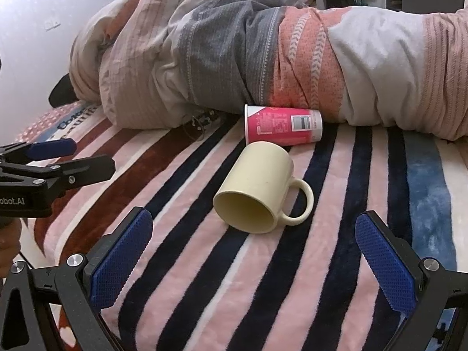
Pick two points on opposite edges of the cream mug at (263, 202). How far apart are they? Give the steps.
Physical span ≈ 11.5 cm
Edge pixels: (246, 231), (291, 158)
Apparent span = √((291 − 246)² + (231 − 158)²) = 86 px
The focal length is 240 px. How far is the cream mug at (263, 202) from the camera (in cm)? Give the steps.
Depth = focal length × physical span ÷ apparent span = 240 × 11.5 ÷ 86 = 32.1 cm
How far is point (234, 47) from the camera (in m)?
0.386
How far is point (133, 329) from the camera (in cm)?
18.7
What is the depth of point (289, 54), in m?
0.376
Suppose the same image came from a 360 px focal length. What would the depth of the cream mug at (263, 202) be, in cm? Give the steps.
Depth = focal length × physical span ÷ apparent span = 360 × 11.5 ÷ 86 = 48.1 cm
